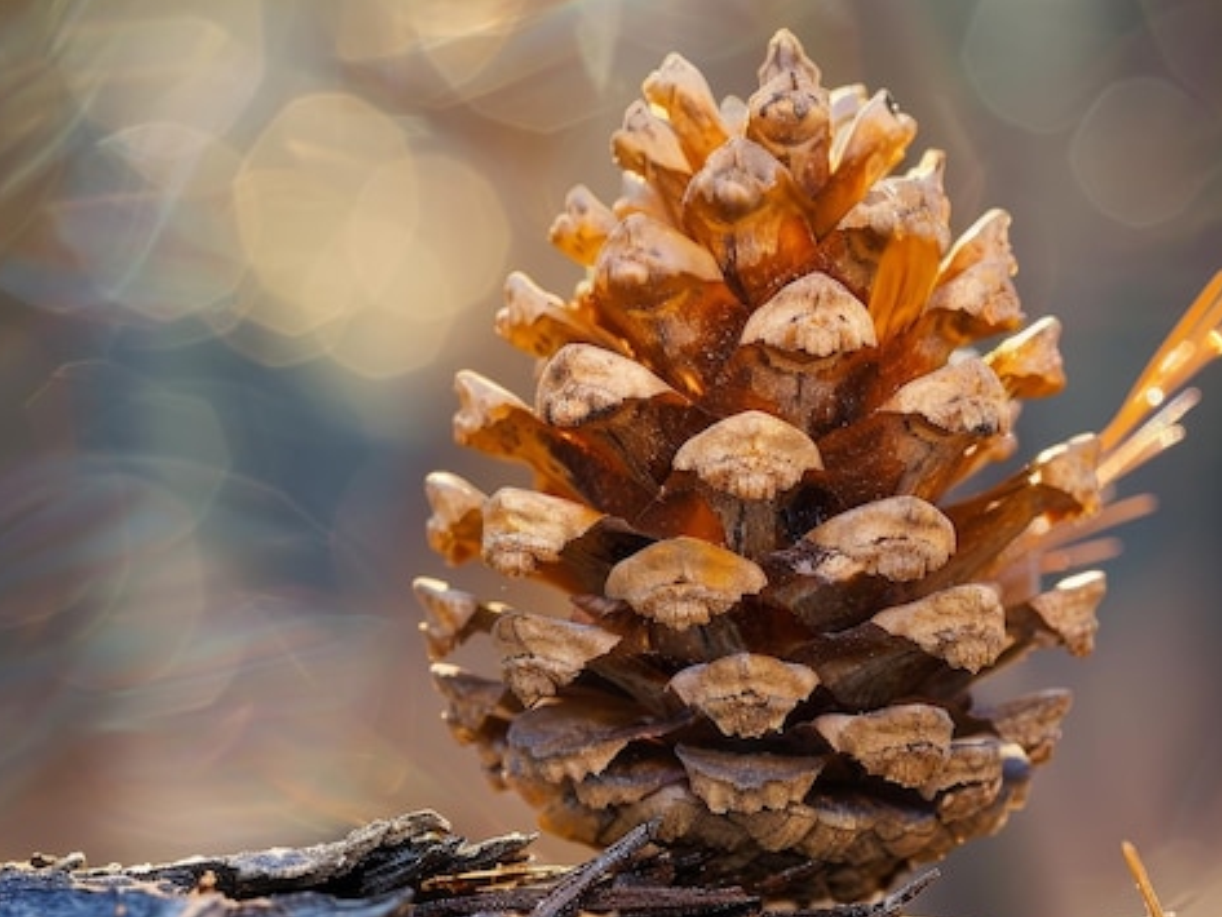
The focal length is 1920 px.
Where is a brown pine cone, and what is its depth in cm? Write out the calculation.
Position in the image: (781, 497)
Edges: (735, 876), (812, 63)
Apparent size = sqrt((812 - 735)^2 + (876 - 63)^2) = 817 px
Real size ≈ 6.6 cm
Depth = focal length * real size / apparent size = 1920 * 6.6 / 817 = 15.5 cm
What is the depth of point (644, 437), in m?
0.156
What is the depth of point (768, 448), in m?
0.147
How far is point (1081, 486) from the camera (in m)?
0.158
